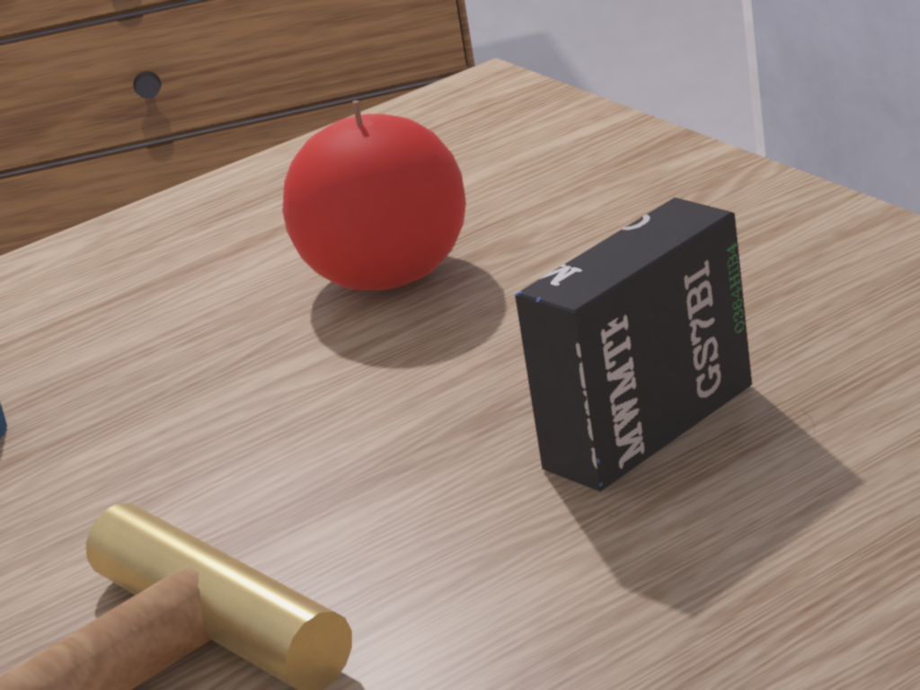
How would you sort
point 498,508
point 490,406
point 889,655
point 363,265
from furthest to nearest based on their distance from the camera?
point 363,265 > point 490,406 > point 498,508 > point 889,655

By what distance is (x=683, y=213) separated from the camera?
2.583 feet

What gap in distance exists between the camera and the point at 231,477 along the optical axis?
2.676 feet

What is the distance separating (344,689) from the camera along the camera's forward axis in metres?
0.691

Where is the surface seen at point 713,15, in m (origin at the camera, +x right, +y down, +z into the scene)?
(0.355, -0.460, 3.097)

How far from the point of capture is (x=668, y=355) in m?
0.776

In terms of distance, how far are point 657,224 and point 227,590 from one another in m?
0.204

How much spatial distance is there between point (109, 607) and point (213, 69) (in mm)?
1521

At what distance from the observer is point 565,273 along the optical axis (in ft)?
2.493

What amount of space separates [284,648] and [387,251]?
9.99 inches

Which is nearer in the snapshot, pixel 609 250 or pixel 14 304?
pixel 609 250

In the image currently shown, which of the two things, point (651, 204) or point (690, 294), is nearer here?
point (690, 294)

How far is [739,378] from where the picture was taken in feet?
2.655

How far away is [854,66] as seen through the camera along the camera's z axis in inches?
47.40

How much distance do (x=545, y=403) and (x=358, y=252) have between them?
0.157 m

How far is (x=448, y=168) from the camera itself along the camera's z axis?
908mm

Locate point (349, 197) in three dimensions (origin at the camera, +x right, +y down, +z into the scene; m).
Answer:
(-0.044, -0.059, 0.889)

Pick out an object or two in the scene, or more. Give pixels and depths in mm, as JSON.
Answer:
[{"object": "box", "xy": [635, 341], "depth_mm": 761}]
